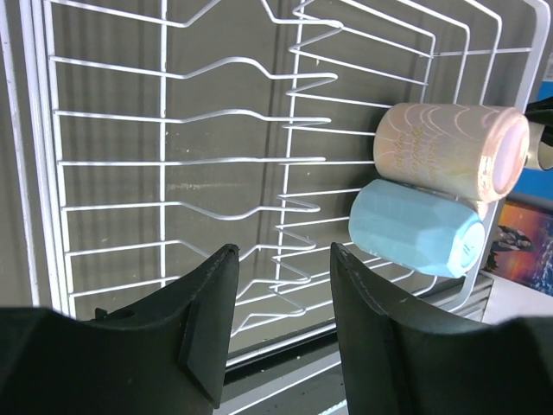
Please say if the blue cup at x=415, y=226 is on the left or right of the tool.
a) left b) right
b
Estimate the distance from the camera to the pink cup at x=449, y=151.
a) 49.7 centimetres b) 29.1 centimetres
b
How far apart sideways are the gripper tips and the pink cup at x=449, y=151, and in what direction?
a) 14.4 centimetres to the right b) 14.4 centimetres to the left
a
Which way must you shift to be aligned with the rack at x=165, y=165: left or right?
a) right b) left
b
What's the camera depth reading for the rack at x=165, y=165?
a) 25.9 centimetres b) 12.0 centimetres c) 5.6 centimetres
a
How far past the fingertips, in the pointing direction, is the blue cup at x=415, y=226?
a) 5.3 centimetres b) 10.3 centimetres
b
